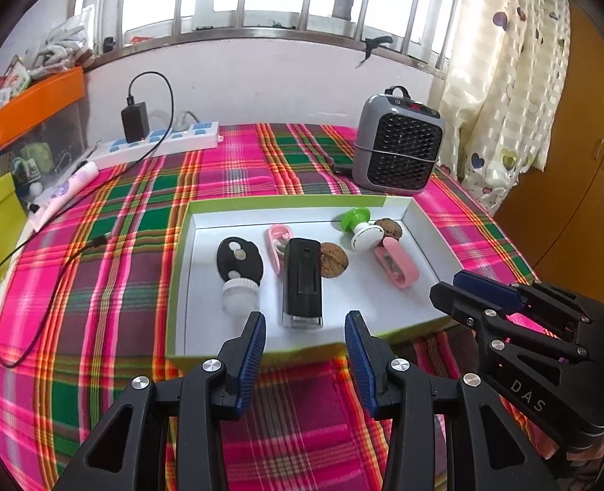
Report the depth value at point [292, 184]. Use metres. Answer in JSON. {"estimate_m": 0.304}
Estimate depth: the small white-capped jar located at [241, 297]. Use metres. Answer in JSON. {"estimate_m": 0.160}
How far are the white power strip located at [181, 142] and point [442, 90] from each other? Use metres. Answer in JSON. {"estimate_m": 0.662}
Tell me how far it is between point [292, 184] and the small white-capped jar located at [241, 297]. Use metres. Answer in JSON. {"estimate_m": 0.185}
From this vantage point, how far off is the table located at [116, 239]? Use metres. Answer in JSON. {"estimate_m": 0.211}
